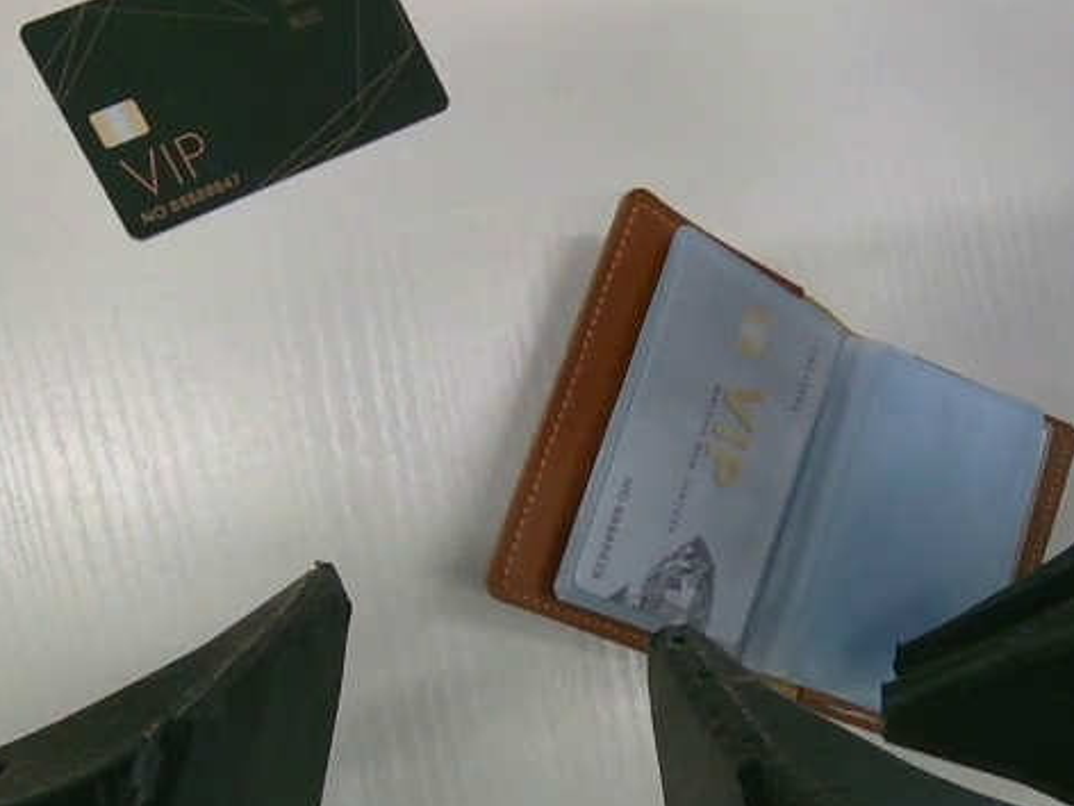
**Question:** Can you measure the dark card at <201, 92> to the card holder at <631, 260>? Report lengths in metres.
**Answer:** 0.110 m

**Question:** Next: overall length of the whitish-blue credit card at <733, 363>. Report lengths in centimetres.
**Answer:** 9.5 cm

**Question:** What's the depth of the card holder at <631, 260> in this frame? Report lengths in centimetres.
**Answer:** 21.2 cm

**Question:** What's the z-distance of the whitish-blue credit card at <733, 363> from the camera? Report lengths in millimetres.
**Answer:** 223 mm

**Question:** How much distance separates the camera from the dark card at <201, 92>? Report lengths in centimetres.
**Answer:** 21.0 cm

